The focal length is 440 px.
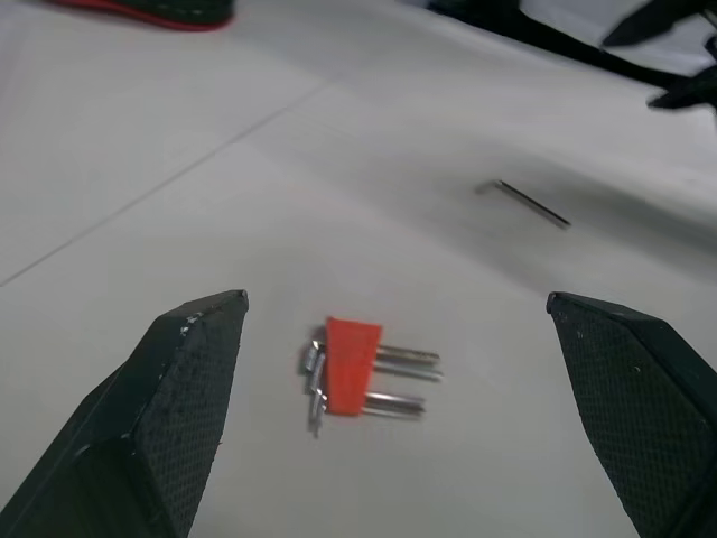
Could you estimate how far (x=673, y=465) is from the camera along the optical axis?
63 mm

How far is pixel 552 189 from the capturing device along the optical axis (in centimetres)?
34.9

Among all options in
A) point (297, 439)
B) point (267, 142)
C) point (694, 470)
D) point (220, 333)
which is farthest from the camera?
point (267, 142)

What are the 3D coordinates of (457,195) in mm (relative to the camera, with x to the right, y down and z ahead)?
(71, -56, 324)

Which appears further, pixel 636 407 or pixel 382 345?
pixel 382 345

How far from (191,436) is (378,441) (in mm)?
134

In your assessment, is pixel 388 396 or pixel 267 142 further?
pixel 267 142

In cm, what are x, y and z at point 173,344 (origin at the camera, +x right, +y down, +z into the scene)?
(-2.9, 1.1, 6.8)

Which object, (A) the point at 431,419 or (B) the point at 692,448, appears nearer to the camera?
(B) the point at 692,448

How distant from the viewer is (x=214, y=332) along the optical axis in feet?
0.266

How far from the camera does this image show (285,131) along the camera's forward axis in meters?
0.352

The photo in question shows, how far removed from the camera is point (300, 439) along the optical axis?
0.603ft

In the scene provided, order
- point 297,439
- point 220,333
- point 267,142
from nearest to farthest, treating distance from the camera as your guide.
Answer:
point 220,333 < point 297,439 < point 267,142

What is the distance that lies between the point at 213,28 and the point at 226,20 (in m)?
0.027

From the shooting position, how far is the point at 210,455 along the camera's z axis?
0.077m

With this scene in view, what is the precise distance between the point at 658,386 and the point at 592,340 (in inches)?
0.75

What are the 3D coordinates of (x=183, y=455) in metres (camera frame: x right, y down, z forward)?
(-0.027, 0.028, 0.066)

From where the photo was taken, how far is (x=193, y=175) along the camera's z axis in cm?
29.5

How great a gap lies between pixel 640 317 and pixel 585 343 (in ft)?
0.041

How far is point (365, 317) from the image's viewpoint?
234 mm

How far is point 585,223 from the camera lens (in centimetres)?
32.3

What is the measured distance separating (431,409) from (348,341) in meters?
0.050
